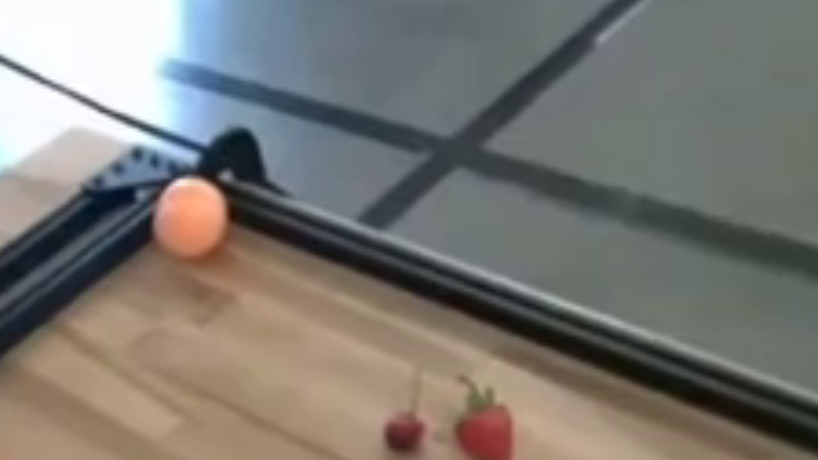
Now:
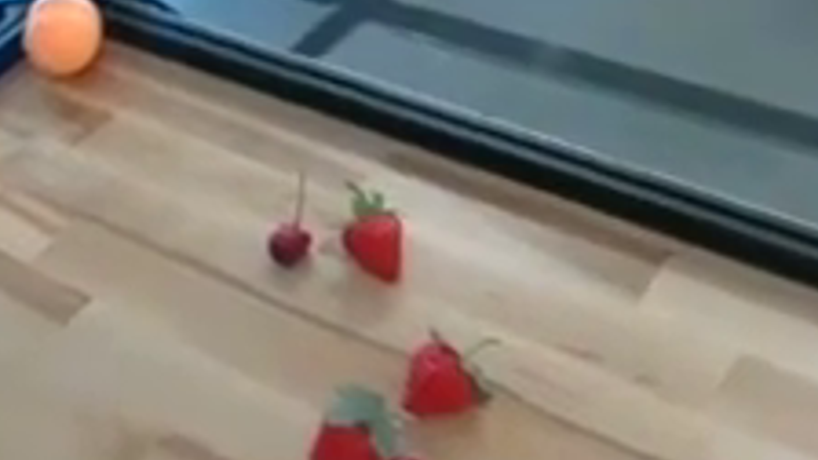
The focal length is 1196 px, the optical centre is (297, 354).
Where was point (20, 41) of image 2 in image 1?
[149, 225]
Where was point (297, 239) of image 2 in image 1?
[412, 428]
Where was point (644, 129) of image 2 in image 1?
[734, 281]
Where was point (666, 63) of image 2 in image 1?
[755, 216]
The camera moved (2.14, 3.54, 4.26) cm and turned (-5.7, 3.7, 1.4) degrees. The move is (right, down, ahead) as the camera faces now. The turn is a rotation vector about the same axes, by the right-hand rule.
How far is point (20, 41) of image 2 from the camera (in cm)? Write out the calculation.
Match in image 1: (149, 225)
Lens distortion: small
Without the rotation = (149, 225) rotated by (5.7, -3.7, -1.4) degrees = (62, 106)
Shift in y = 106 - 41 = 65 px
Pixels from centre = 106 - 354 = -248 px
Depth = (focal length * move down - pixels from centre * move ahead) / shift = (1196 * 3.54 - (-248) * 4.26) / 65 = (4233.84 - (-1056.48)) / 65 = 5290.32 / 65 = 81.4 cm
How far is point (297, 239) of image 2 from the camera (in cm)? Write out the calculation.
Match in image 1: (412, 428)
Lens distortion: small
Without the rotation = (412, 428) rotated by (5.7, -3.7, -1.4) degrees = (335, 307)
Shift in y = 307 - 239 = 68 px
Pixels from centre = 307 - 354 = -47 px
Depth = (focal length * move down - pixels from centre * move ahead) / shift = (1196 * 3.54 - (-47) * 4.26) / 68 = (4233.84 - (-200.22)) / 68 = 4434.06 / 68 = 65.2 cm
